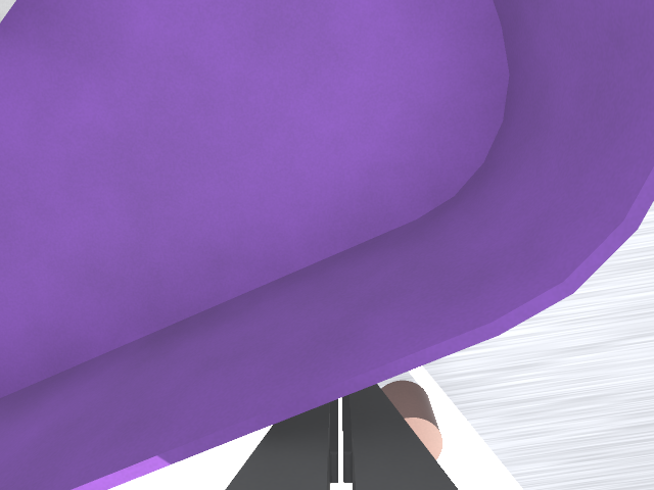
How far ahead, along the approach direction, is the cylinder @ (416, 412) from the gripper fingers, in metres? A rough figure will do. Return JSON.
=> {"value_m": 0.02}
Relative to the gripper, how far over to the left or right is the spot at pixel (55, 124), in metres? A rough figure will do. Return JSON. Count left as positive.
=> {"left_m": 0.09}
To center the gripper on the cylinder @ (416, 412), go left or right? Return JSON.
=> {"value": "right"}
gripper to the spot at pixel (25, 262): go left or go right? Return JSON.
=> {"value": "left"}
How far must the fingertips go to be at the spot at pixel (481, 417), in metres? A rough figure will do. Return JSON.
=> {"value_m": 0.08}
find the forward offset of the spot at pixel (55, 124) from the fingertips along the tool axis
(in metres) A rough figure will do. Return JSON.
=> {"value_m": 0.04}
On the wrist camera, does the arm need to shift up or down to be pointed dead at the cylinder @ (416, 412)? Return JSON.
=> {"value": "down"}
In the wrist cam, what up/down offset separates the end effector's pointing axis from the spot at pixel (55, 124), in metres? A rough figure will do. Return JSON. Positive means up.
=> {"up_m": 0.07}
